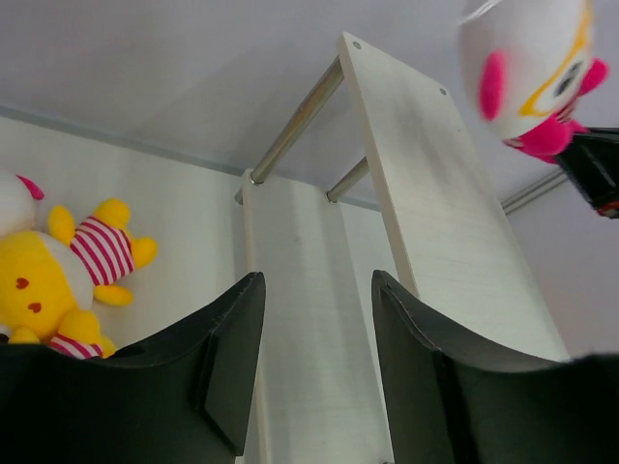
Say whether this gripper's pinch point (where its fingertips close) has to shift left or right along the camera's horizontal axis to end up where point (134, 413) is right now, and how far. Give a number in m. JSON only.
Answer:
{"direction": "left", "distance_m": 0.026}

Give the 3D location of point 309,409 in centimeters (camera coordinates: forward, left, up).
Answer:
(50.2, 0.7, -23.6)

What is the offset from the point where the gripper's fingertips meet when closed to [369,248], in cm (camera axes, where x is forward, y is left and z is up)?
(68.0, -12.0, -1.7)

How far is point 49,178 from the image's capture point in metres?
0.529

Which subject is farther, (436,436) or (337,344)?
(337,344)

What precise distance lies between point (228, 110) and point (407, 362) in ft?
1.989

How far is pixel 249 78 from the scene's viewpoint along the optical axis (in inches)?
22.64

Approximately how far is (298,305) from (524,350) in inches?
12.62

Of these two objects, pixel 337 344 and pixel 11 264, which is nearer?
pixel 11 264

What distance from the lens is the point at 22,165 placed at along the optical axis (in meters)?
0.517

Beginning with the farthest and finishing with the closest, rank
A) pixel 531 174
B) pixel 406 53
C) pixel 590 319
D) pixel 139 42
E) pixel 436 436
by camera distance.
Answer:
pixel 531 174 → pixel 590 319 → pixel 406 53 → pixel 139 42 → pixel 436 436

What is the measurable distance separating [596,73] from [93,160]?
63.3 cm

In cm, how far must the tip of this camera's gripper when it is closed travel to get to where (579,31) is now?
23.6

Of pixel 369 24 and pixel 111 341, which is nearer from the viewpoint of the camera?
pixel 111 341

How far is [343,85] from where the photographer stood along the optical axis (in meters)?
0.613

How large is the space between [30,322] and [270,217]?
1.145ft

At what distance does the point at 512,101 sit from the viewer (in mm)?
250

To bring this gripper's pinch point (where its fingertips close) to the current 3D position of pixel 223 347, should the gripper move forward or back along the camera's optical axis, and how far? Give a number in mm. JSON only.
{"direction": "back", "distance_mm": 63}

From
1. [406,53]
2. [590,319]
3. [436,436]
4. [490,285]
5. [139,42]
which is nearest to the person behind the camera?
[436,436]

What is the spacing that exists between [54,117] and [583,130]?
2.278ft

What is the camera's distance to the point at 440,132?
46.2 cm

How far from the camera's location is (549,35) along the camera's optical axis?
22.9 centimetres

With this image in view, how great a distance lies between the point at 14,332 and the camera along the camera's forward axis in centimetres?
37.7

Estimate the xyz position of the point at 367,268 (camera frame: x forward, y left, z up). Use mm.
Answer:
(794, -110, -75)

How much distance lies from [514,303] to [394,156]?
0.603 ft

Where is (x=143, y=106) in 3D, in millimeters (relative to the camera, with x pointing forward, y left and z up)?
(589, 268, 198)

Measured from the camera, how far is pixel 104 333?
1.544 feet
